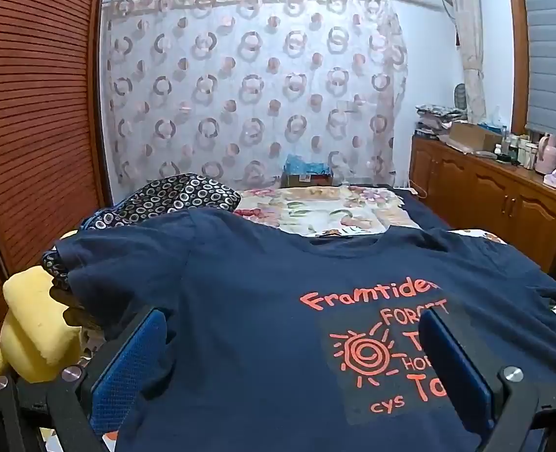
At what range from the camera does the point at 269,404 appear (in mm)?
224

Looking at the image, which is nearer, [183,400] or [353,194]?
[183,400]

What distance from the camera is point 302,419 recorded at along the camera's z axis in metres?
0.210

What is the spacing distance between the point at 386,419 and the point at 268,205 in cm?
119.2

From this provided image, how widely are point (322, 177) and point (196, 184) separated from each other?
62.97 inches

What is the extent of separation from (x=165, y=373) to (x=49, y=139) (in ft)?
3.032

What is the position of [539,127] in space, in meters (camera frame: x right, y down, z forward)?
(1.713, -0.655, 1.360)

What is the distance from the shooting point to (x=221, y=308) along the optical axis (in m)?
0.324

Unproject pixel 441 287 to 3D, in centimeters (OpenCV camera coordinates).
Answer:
(22.0, 8.3, 36.0)

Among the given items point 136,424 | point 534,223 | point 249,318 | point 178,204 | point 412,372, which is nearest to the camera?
point 136,424

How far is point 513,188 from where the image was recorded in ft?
4.073

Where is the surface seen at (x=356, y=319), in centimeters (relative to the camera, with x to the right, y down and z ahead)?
(8.8, 10.4, 32.0)

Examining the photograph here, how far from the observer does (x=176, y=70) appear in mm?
1793

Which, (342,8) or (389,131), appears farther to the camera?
(389,131)

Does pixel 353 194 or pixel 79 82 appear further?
pixel 353 194

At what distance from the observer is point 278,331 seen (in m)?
0.303

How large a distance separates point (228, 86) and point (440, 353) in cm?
210.1

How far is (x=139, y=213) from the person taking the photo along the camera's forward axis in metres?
0.420

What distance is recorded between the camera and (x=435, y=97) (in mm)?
2069

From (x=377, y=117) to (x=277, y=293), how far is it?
6.824 feet

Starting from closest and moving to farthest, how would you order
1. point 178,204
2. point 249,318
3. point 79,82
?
point 249,318, point 178,204, point 79,82

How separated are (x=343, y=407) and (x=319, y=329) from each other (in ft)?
0.328

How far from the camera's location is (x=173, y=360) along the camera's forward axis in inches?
10.19
